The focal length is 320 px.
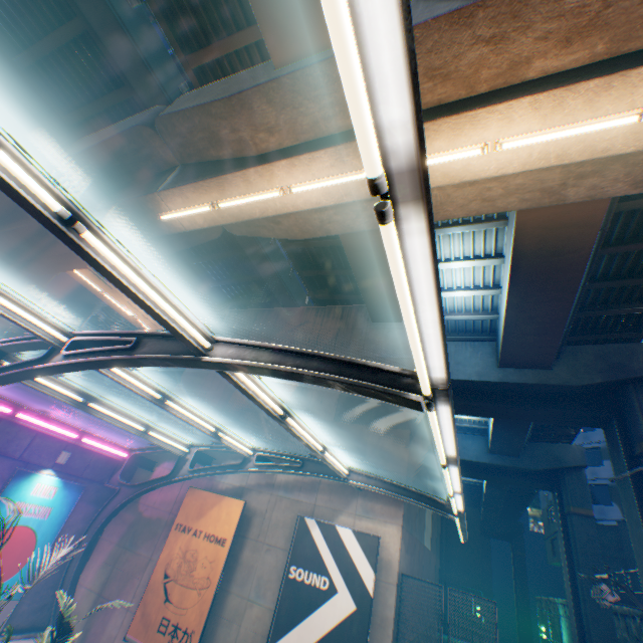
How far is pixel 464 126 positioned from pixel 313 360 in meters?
5.91

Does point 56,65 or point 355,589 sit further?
point 56,65

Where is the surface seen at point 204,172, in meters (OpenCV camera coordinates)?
(-3.46, -4.41, 9.51)

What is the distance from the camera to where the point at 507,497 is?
4134 centimetres

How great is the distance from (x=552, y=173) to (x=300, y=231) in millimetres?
6796

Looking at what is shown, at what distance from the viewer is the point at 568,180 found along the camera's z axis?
7.42 m

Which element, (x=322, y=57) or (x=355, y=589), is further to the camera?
(x=355, y=589)

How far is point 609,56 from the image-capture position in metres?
5.66

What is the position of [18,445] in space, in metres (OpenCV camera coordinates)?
(-10.26, 4.20, 10.89)

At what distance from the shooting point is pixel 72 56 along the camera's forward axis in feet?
33.8

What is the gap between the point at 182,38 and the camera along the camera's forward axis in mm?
9250

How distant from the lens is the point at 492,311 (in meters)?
14.9

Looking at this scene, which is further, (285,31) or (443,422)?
(285,31)

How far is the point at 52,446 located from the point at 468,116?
16.3 m

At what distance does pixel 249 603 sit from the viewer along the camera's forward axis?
1013 cm

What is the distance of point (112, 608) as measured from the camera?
11.5 meters

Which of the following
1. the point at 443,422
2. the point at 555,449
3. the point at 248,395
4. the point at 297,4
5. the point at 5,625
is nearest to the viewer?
the point at 443,422

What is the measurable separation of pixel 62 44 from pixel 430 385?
1437 centimetres

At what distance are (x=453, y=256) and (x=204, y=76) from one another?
1065 cm

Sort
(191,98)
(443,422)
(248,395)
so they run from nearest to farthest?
(443,422) < (248,395) < (191,98)

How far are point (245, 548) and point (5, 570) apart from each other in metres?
7.68

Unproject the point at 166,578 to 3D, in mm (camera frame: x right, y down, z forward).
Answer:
(-5126, 8477, 10617)

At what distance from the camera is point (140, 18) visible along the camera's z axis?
10656mm
